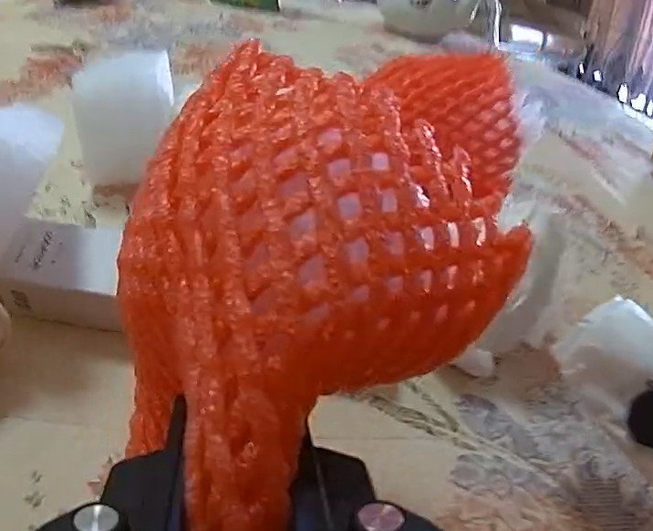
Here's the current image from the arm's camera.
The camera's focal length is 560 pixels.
Of the two, the point at (548,37) and the point at (409,442), the farther is the point at (548,37).
Weighing the point at (576,67) against the point at (645,150) for camera distance, the nearer is the point at (645,150).
The distance from the camera to the point at (402,522) comes out to 76 millimetres.
As far as I can tell, the point at (489,374) is 232 millimetres from the camera.
The point at (5,510) sits 134 millimetres from the camera.
